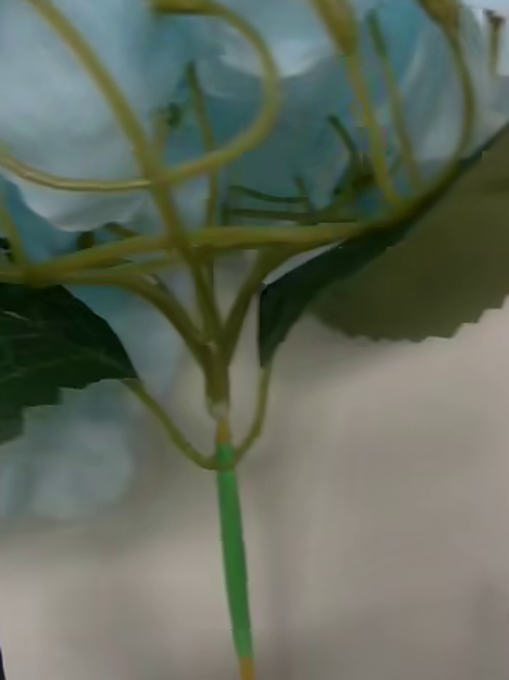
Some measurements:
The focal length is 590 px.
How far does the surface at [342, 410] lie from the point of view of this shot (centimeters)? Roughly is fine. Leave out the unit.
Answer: 14
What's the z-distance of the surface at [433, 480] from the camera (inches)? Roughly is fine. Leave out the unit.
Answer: 6
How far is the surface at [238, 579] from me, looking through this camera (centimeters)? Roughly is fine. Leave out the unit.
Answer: 14
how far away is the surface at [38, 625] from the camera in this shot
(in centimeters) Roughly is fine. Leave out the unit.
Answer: 14
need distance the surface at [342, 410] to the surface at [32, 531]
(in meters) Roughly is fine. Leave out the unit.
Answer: 0.08
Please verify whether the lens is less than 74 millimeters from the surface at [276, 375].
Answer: no
